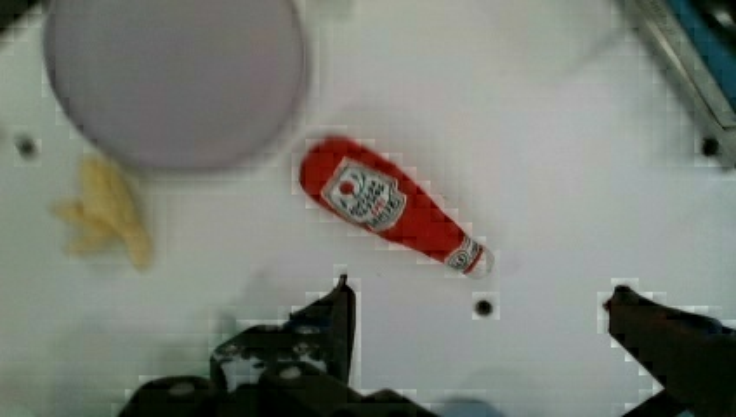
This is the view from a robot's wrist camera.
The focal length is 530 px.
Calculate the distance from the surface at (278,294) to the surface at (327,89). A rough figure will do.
About 21cm.
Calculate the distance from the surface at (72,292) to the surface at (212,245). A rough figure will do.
About 14cm.
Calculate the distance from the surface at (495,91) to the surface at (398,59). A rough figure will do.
About 11cm.
